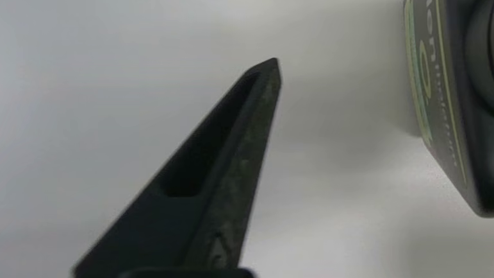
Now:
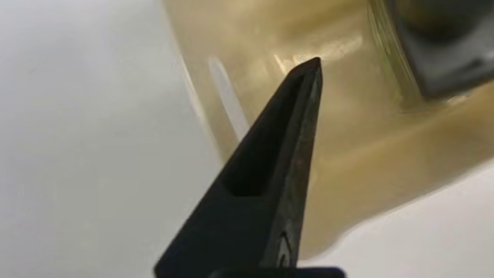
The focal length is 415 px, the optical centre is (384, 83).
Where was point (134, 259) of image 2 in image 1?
out of view
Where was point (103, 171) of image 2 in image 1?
out of view
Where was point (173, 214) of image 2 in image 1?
out of view
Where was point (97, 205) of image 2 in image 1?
out of view
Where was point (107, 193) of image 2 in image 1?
out of view
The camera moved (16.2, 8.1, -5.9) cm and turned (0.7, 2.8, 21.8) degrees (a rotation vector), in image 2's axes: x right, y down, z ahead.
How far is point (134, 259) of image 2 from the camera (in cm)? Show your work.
In image 1: out of view, so can't triangulate
Depth by eye ≈ 23.5 cm
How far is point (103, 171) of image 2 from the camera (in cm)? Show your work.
In image 1: out of view, so can't triangulate
Depth by eye ≈ 23.6 cm
